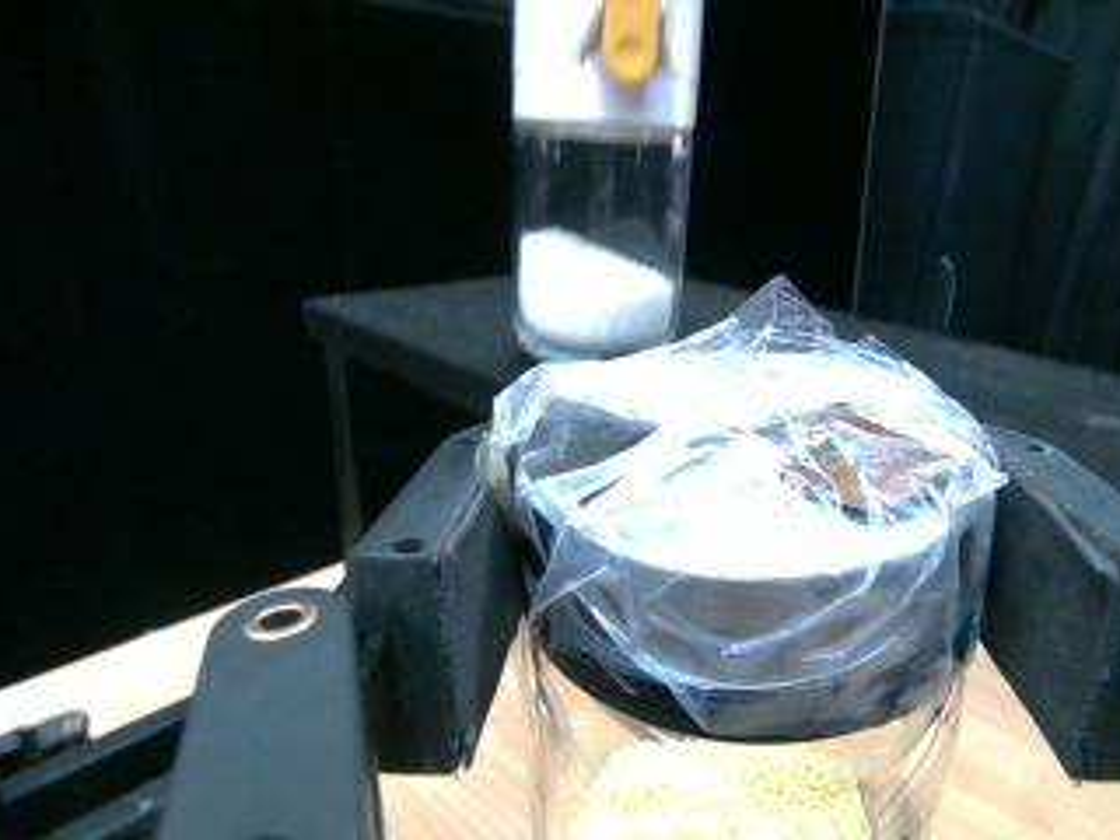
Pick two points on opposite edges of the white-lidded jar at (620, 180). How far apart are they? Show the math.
Real size ~ 5.5 cm
Edge pixels: (516, 180), (687, 180)
Apparent size = 687 - 516 = 171 px
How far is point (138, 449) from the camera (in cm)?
100.6
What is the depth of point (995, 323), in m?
1.88
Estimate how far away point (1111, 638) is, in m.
0.07
